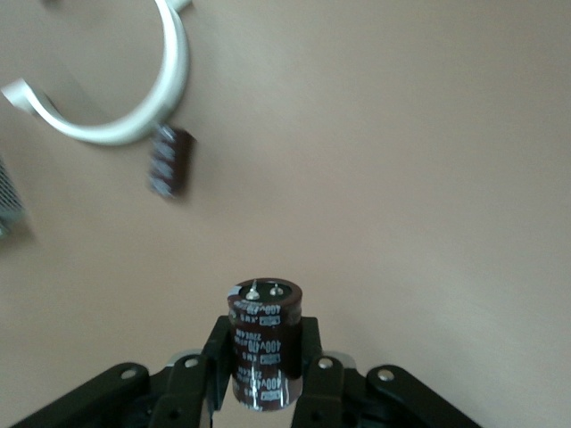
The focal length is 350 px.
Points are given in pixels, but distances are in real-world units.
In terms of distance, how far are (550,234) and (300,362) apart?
28.3 centimetres

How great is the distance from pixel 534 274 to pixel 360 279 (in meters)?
0.154

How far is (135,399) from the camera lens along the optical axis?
0.343 ft

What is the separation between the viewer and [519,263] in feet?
1.012

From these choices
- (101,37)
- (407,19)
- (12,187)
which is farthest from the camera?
(12,187)

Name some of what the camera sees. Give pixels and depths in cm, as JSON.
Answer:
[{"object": "white curved clip", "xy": [141, 119], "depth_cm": 31.6}]

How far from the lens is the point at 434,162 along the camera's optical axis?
310mm

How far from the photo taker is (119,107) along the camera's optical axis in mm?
340

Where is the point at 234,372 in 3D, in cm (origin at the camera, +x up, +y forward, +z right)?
(-6.2, 13.9, -2.2)

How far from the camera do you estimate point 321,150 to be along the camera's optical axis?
0.320m

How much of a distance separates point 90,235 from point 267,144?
0.205 m

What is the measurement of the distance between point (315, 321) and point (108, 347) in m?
0.301

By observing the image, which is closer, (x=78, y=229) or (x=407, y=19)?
(x=407, y=19)

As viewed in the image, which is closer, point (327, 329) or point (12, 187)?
point (327, 329)

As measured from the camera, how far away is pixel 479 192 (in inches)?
12.11

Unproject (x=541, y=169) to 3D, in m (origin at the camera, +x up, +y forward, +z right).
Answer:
(0.042, 0.300, 0.221)

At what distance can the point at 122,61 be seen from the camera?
0.336 meters

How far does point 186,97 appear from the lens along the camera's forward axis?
1.087ft
